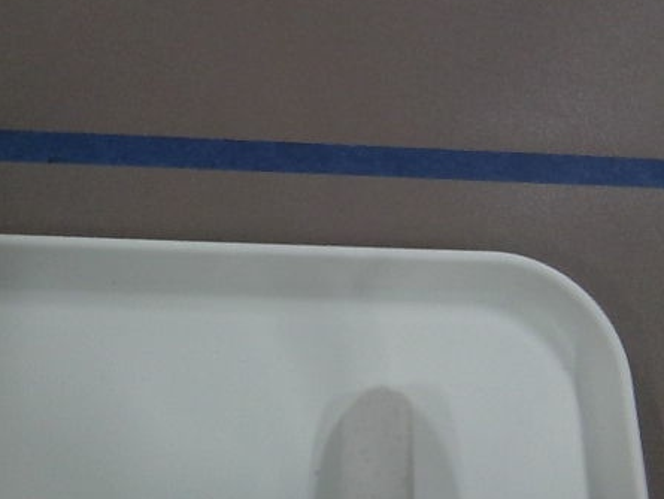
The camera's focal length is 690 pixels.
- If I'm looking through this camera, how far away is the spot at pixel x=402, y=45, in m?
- About 0.219 m.
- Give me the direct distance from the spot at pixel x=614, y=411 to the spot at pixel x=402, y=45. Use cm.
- About 12.4 cm.
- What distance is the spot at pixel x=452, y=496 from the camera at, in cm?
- About 17.1 cm.
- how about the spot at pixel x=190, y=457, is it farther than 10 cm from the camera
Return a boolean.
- True
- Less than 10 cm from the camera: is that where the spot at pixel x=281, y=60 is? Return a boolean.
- False
